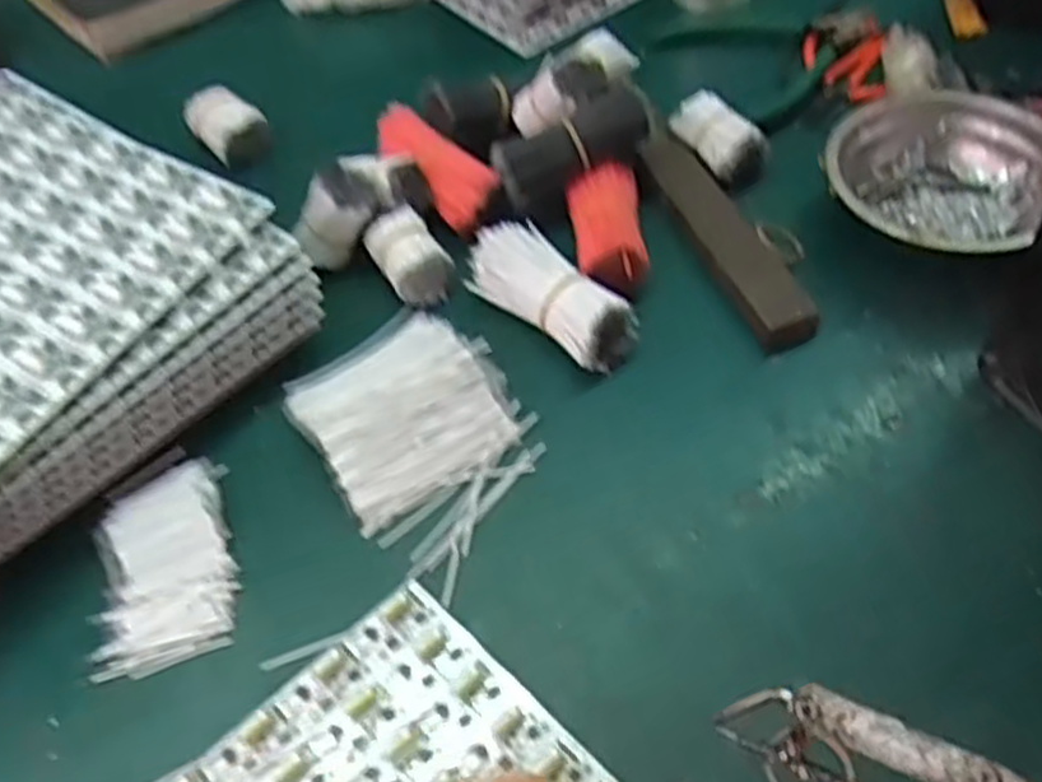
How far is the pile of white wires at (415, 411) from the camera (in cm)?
45.5
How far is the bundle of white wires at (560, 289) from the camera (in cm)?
48.1
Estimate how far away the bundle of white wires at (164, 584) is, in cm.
41.3
